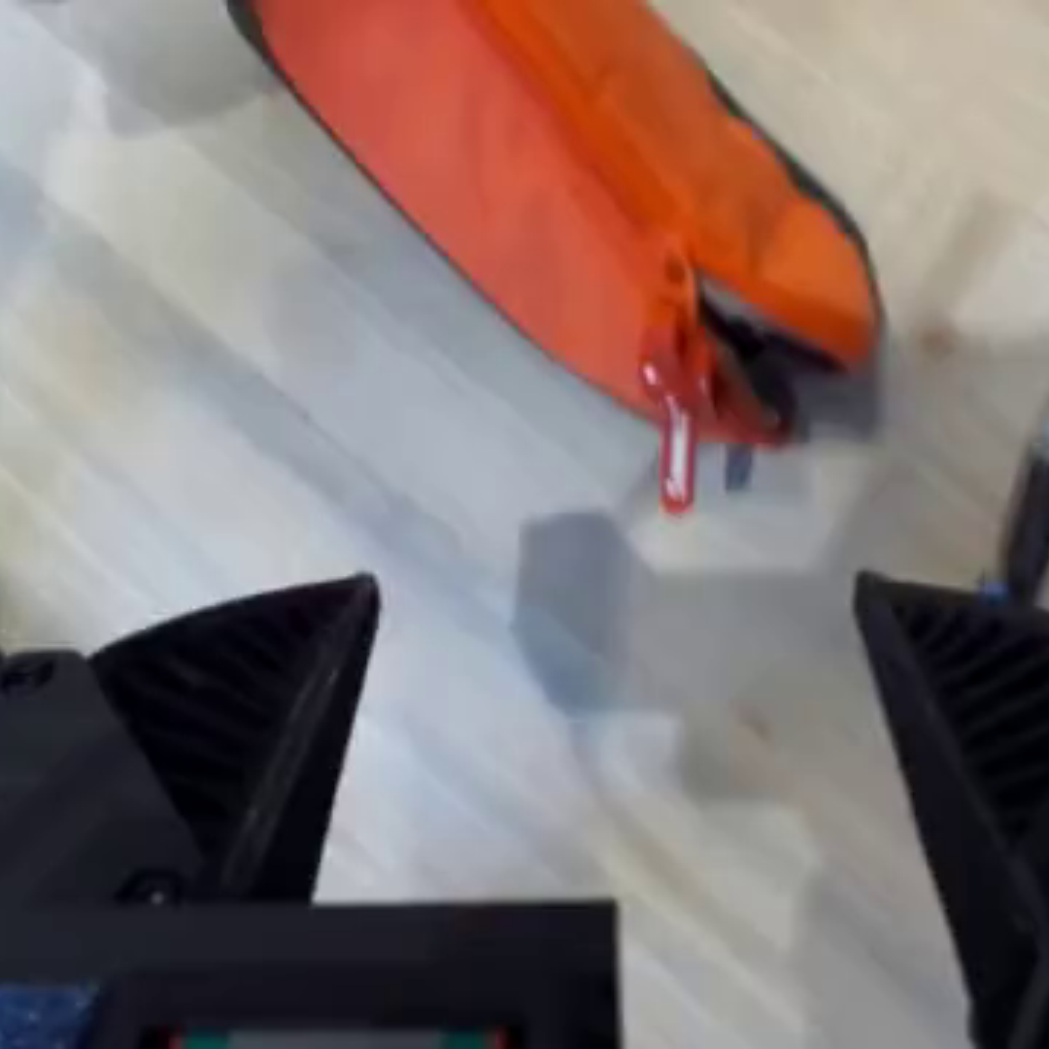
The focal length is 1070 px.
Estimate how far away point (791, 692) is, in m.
0.336
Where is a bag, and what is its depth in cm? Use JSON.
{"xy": [534, 118], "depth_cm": 24.5}
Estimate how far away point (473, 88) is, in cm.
25.5
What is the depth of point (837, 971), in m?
0.343
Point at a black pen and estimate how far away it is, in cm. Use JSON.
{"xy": [1032, 528], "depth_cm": 30.5}
